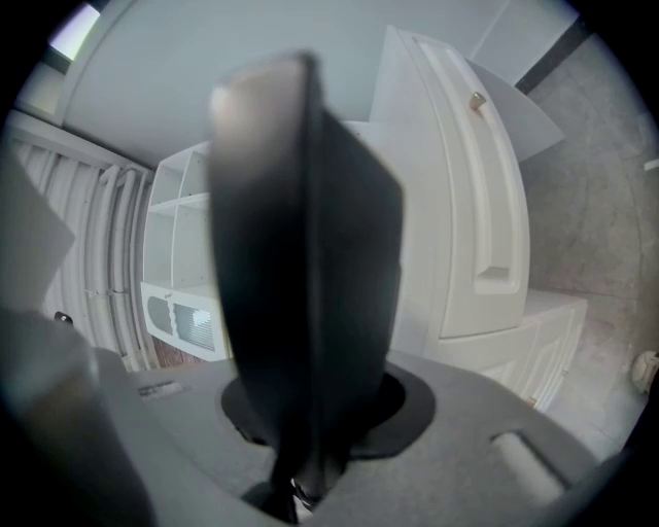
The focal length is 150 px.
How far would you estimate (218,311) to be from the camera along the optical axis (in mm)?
498

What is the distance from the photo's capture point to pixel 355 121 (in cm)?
45.4

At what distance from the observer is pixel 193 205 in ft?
1.866

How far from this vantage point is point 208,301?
50.0 centimetres

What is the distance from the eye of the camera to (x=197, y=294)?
20.49 inches

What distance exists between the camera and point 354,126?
1.518 ft

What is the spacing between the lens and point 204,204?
57.9cm

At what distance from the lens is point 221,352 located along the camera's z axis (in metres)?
0.508
